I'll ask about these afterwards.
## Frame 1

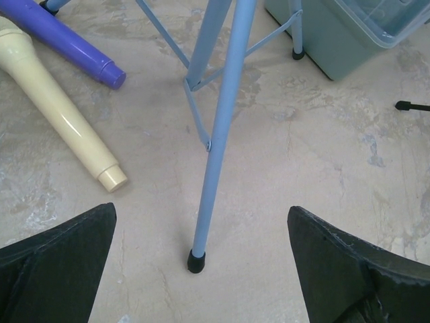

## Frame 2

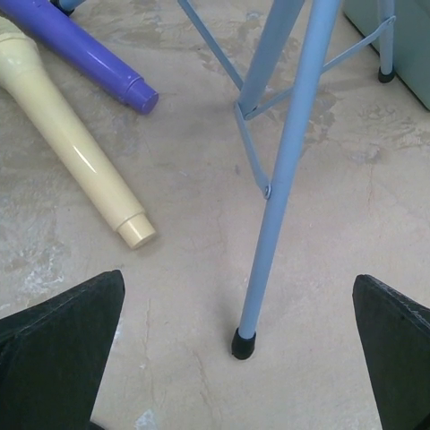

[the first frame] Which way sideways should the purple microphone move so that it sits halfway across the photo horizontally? right
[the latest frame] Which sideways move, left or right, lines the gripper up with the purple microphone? left
